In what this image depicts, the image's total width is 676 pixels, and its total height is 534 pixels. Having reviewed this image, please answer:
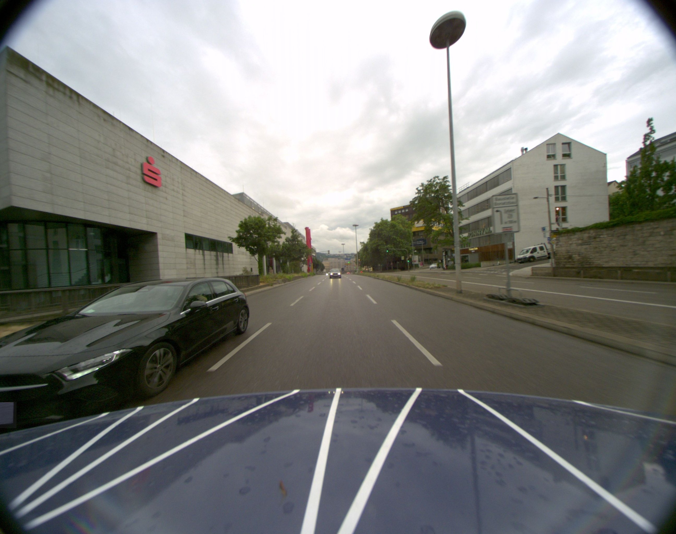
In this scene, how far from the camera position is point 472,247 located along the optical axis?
5003 centimetres

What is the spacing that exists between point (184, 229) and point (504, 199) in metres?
25.4

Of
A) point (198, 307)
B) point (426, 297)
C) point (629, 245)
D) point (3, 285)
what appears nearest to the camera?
point (198, 307)

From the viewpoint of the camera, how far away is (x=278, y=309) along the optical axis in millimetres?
9635

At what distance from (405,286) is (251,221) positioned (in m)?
19.3

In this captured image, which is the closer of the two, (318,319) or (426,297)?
(318,319)

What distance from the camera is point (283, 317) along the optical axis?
7.90 m

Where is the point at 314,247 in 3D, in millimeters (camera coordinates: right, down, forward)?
(-7096, -6390, 68408)

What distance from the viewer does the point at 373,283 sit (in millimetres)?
19225

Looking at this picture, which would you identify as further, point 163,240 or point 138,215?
point 163,240

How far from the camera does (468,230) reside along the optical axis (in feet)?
168

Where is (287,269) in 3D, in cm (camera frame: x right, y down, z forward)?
(-923, -8, 4184)

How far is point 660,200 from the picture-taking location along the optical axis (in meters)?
19.2

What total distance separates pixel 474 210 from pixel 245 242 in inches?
1777

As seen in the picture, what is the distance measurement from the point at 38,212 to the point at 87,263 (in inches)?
226

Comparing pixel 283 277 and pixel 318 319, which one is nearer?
pixel 318 319

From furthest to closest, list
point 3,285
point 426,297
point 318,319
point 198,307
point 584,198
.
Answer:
1. point 584,198
2. point 3,285
3. point 426,297
4. point 318,319
5. point 198,307

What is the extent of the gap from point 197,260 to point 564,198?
5229cm

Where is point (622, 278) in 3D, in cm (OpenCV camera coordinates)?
(1639, 53, 1374)

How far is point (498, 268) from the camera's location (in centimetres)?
2905

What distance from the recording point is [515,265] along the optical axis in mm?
29345

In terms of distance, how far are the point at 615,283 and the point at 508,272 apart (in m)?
11.2

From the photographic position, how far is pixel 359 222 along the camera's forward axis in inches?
2255
